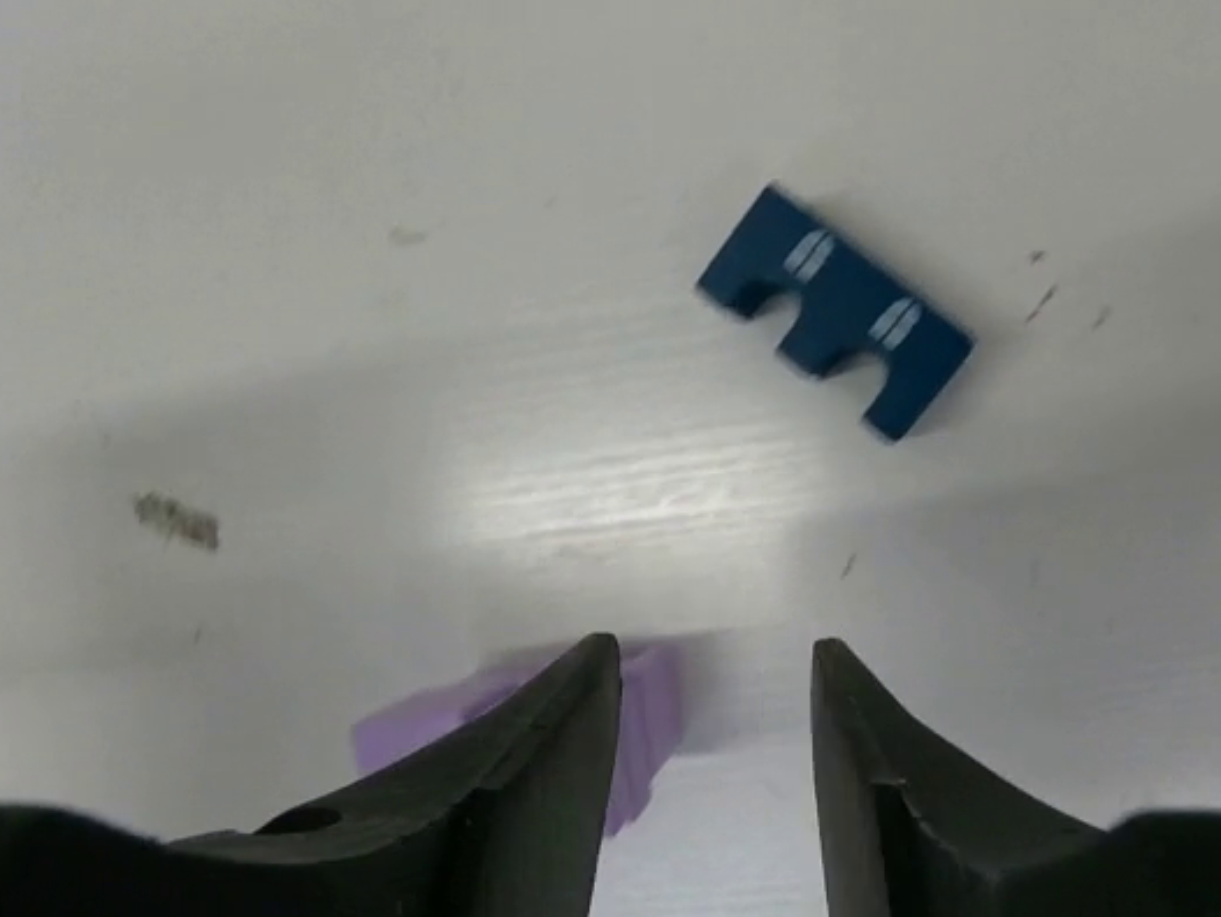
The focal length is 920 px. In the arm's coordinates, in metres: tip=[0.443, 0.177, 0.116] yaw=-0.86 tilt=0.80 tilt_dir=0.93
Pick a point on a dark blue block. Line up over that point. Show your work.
Dark blue block: at (857, 309)
Where the gripper would land: (807, 579)
Gap right in the picture: about 0.016 m
Gap up in the picture: about 0.065 m
Picture right, in the arm's axes = (cos(yaw), sin(yaw)) = (cos(-0.86), sin(-0.86)) = (0.652, -0.758)
Picture up, in the arm's axes = (-sin(yaw), cos(yaw)) = (0.758, 0.652)
Move = gap right * picture right + gap up * picture up = 0.016 * (0.652, -0.758) + 0.065 * (0.758, 0.652) = (0.060, 0.030) m
New position = tip + move = (0.443, 0.177) + (0.060, 0.030) = (0.503, 0.207) m
Length of the move = sqrt(0.060^2 + 0.030^2) = 0.067 m
Lined up before the move (within 0.02 m)? 0.067 >= 0.02, so no
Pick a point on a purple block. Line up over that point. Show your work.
Purple block: at (651, 723)
Where the gripper would land: (807, 579)
Gap right in the picture: about -0.036 m
Gap up in the picture: about -0.035 m
Picture right, in the arm's axes = (cos(yaw), sin(yaw)) = (cos(-0.86), sin(-0.86)) = (0.652, -0.758)
Picture up, in the arm's axes = (-sin(yaw), cos(yaw)) = (0.758, 0.652)
Move = gap right * picture right + gap up * picture up = -0.036 * (0.652, -0.758) + (-0.035) * (0.758, 0.652) = (-0.050, 0.004) m
New position = tip + move = (0.443, 0.177) + (-0.050, 0.004) = (0.393, 0.181) m
Length of the move = sqrt((-0.050)^2 + 0.004^2) = 0.050 m
Lined up before the move (within 0.02 m)? 0.050 >= 0.02, so no
